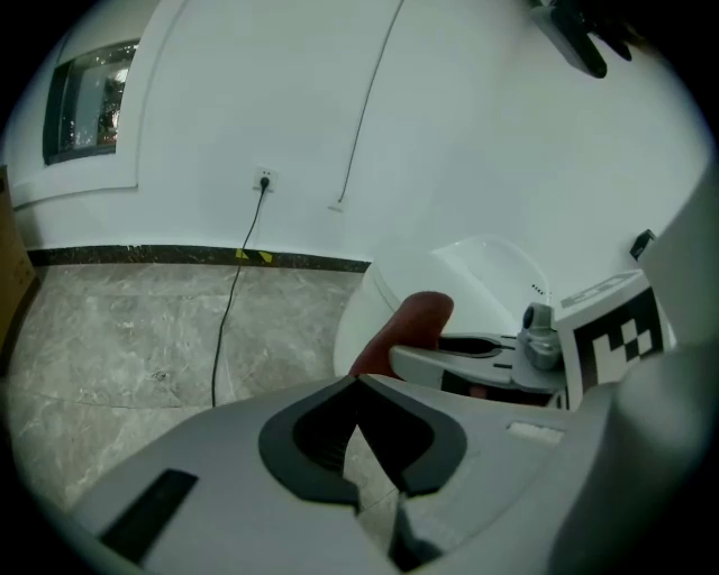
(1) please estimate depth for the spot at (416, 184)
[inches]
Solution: 32.8
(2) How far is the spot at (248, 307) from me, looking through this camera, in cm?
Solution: 58.9
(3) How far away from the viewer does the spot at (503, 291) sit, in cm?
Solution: 45.6
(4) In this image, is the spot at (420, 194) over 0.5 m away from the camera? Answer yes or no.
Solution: Yes.
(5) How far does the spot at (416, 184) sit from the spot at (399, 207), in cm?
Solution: 15.9
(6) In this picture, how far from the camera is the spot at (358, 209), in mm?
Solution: 823
